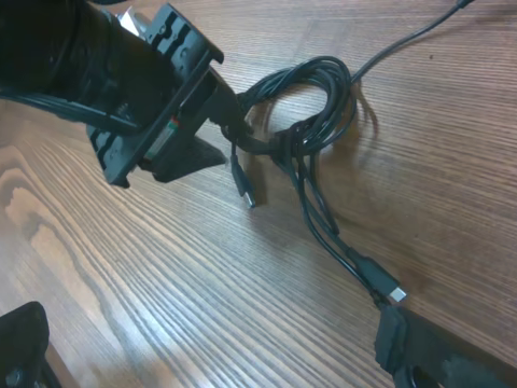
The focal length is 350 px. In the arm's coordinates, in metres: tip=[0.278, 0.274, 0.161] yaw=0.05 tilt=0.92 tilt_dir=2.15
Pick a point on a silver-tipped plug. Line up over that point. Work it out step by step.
Silver-tipped plug: at (393, 293)
Going straight down, the gripper lands at: (363, 316)
Offset right in the image ≈ 0.021 m
Offset up in the image ≈ 0.014 m
Image right, in the arm's axes = (cos(yaw), sin(yaw)) = (cos(0.05), sin(0.05)) = (0.999, 0.050)
Image up, in the arm's axes = (-sin(yaw), cos(yaw)) = (-0.050, 0.999)
Move = offset right × image right + offset up × image up = 0.021 × (0.999, 0.050) + 0.014 × (-0.050, 0.999) = (0.020, 0.015) m
Target = tip + move = (0.278, 0.274) + (0.020, 0.015) = (0.298, 0.289) m
Distance to move = √(0.020² + 0.015²) = 0.025 m
Lined up before moving (within 0.02 m)? 0.025 ≥ 0.02, so no
